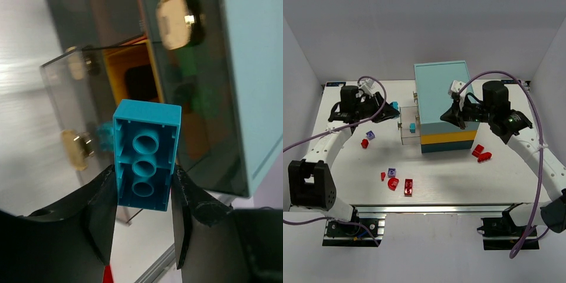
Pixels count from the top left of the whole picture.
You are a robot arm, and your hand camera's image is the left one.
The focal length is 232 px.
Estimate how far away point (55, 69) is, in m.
0.201
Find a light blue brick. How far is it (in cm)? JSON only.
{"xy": [145, 154], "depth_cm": 11.9}
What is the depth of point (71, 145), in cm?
20.4
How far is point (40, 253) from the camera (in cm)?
5.2
